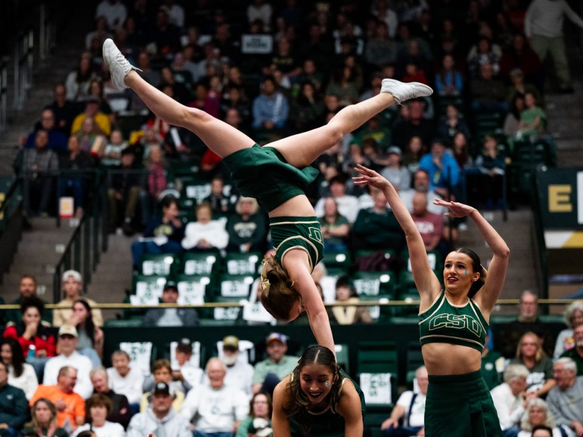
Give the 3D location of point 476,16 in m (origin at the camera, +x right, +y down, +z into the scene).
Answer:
(2.96, -3.24, 17.94)

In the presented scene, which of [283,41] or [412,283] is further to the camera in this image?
[283,41]

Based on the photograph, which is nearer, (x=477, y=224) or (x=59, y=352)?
(x=477, y=224)

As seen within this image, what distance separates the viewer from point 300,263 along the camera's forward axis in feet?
19.9

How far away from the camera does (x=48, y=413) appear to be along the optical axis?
9.96 m

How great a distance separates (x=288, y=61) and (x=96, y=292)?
529cm

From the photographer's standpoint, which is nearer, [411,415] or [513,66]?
[411,415]

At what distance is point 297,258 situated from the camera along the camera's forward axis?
608 centimetres

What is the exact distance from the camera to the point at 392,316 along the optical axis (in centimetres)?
1180

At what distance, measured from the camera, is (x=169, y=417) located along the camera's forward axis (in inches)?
402

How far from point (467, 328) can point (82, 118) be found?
10678 millimetres

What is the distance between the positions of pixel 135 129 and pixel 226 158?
388 inches

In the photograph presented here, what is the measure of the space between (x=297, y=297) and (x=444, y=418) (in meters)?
1.03

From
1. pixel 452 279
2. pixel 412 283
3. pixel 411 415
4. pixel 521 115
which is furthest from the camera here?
pixel 521 115

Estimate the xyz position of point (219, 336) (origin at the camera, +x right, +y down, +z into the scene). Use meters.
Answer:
(-0.75, 1.22, 11.58)

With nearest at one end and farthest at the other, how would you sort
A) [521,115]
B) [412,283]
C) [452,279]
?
[452,279] → [412,283] → [521,115]

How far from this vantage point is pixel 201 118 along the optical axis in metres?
6.46

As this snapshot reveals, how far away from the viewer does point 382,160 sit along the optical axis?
14.3 metres

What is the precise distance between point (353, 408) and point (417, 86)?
2.70 meters

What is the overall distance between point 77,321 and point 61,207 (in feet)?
12.4

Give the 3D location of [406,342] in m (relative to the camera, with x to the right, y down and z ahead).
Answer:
(1.19, 1.28, 11.53)

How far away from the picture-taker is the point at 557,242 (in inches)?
552

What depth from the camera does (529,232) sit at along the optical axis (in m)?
14.3
